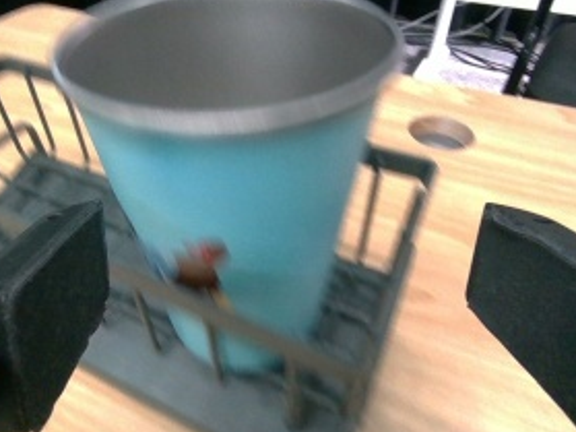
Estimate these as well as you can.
1. closest to cam between point <502, 160> and point <310, 350>?
point <310, 350>
2. Point <71, 344> is how far from the camera?
approx. 7.6 centimeters
3. What's the range from the camera to point <480, 104>?
approx. 41.0 centimeters
4. How far back from the lens is point <7, 137>?
approx. 24.8 centimeters
5. Please tell me whether point <413, 399> or point <52, 331> is farther from the camera.
point <413, 399>
6. Compute the norm of the vector from point <480, 104> to point <502, 160>.
approx. 8.3 centimeters
